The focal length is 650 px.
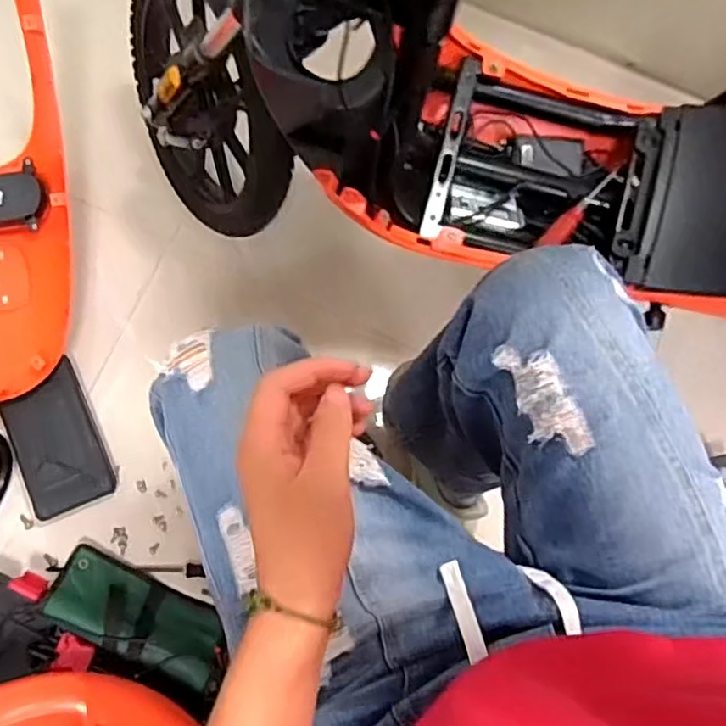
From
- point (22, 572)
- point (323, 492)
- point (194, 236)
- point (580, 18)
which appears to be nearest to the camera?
point (323, 492)

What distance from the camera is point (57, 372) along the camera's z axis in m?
0.907

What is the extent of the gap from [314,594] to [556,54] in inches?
53.48

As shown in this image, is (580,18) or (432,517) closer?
(432,517)

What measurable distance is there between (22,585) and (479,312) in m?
0.671

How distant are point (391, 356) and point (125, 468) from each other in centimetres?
46.6

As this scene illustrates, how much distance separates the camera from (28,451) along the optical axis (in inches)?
34.74

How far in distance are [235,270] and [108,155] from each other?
1.004 feet

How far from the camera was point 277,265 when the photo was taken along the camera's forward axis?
1116mm

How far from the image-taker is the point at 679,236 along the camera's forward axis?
0.873 meters

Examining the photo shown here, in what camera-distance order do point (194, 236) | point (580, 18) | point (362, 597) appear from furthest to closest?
1. point (580, 18)
2. point (194, 236)
3. point (362, 597)

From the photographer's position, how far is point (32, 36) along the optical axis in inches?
33.33

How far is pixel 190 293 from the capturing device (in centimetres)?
109.6

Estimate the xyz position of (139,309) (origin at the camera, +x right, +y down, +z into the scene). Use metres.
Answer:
(-0.371, -0.087, 1.030)

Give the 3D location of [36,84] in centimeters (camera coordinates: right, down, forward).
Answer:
(-48.5, -41.2, 91.4)

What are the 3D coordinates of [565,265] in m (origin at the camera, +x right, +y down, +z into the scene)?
(0.158, -0.079, 0.572)

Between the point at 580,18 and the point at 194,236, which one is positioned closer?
the point at 194,236

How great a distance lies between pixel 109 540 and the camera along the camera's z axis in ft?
2.912

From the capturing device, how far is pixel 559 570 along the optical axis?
21.85 inches

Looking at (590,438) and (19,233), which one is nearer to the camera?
(590,438)

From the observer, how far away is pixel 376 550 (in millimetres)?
527

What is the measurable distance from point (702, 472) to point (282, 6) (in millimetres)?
526

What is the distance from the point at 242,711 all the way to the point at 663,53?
1.345m
